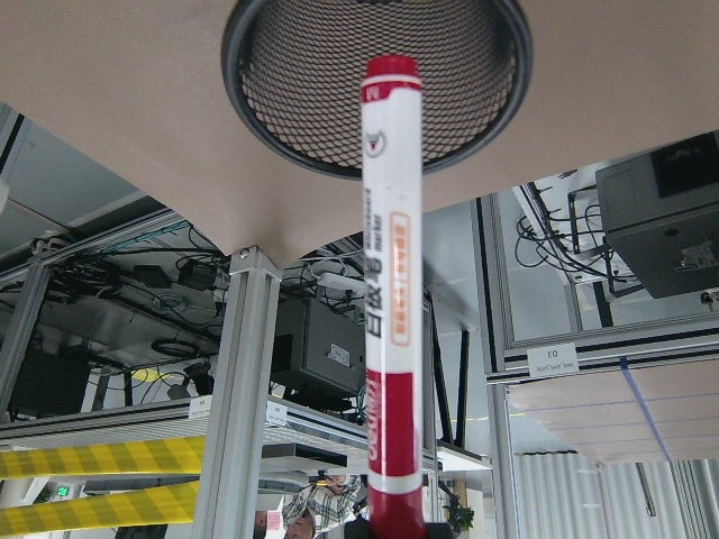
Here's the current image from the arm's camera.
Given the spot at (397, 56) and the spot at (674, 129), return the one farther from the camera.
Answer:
The spot at (674, 129)
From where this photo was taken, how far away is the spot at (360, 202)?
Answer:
Around 387 mm
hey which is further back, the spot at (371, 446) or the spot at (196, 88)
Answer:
The spot at (196, 88)
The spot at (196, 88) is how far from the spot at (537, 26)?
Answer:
Around 183 mm
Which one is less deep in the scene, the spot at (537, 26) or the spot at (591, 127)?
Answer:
The spot at (537, 26)
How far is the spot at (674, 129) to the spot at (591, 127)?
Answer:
Around 50 mm
